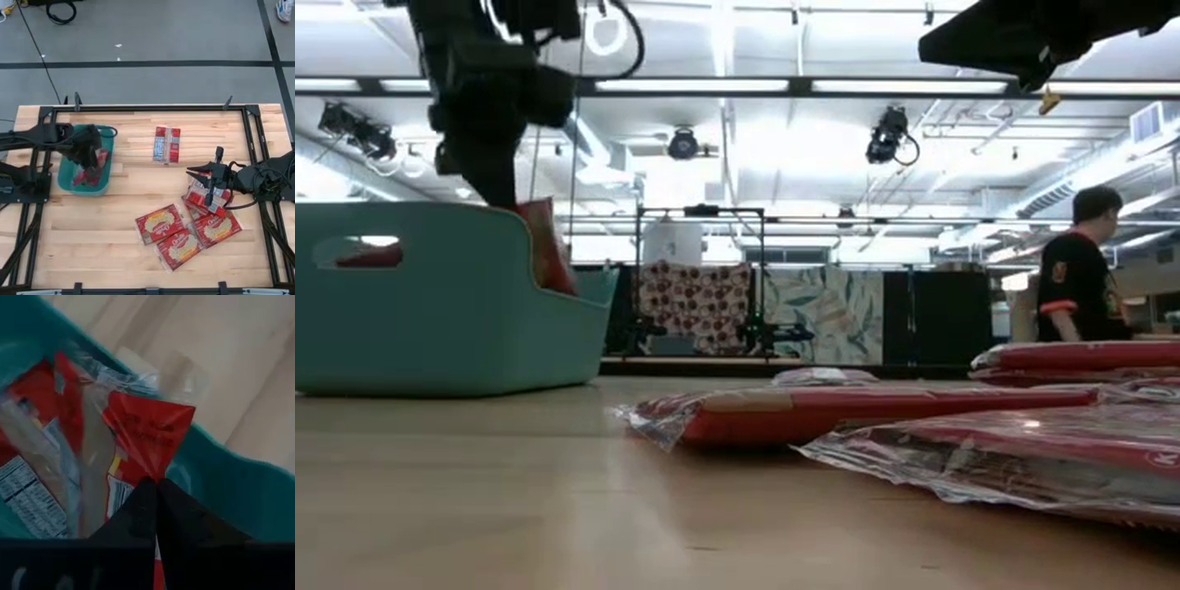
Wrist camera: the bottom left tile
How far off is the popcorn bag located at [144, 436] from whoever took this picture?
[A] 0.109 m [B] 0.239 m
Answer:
A
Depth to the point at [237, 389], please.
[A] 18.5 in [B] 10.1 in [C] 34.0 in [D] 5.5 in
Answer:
B
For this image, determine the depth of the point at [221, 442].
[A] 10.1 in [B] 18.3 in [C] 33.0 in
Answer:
A
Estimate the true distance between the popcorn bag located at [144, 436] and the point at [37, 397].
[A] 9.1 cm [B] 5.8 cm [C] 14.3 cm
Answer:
C
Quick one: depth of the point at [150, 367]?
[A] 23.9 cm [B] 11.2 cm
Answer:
A
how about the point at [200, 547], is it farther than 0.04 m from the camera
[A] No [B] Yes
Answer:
B
